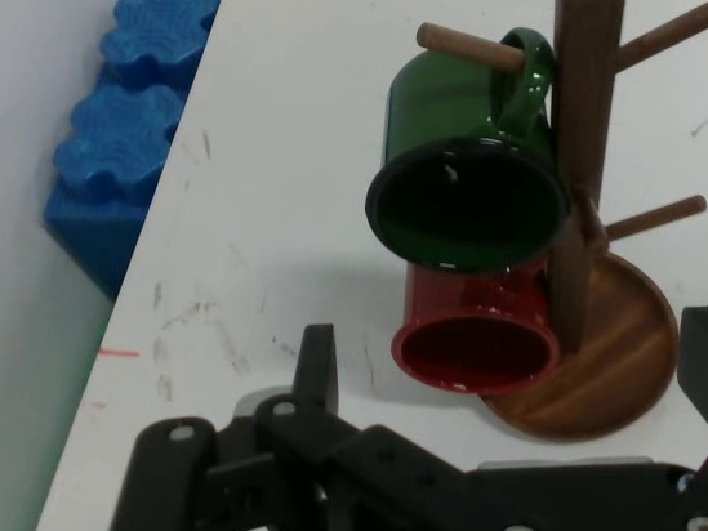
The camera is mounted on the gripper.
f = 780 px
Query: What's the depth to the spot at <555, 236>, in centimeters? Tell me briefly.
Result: The range from the camera to the spot at <555, 236> is 35.2 centimeters.
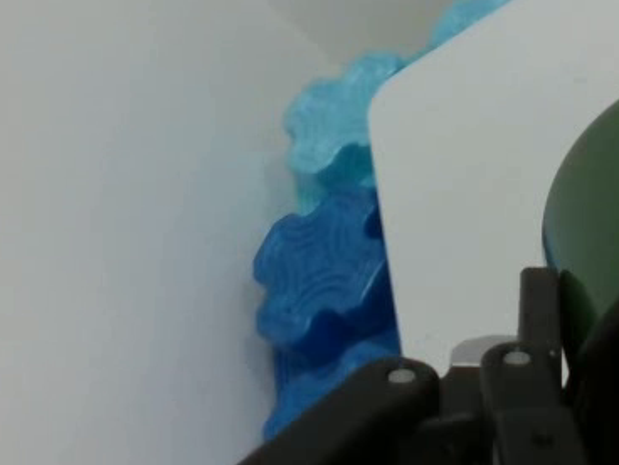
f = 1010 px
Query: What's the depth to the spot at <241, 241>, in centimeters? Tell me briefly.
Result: The range from the camera to the spot at <241, 241> is 84.4 centimeters.
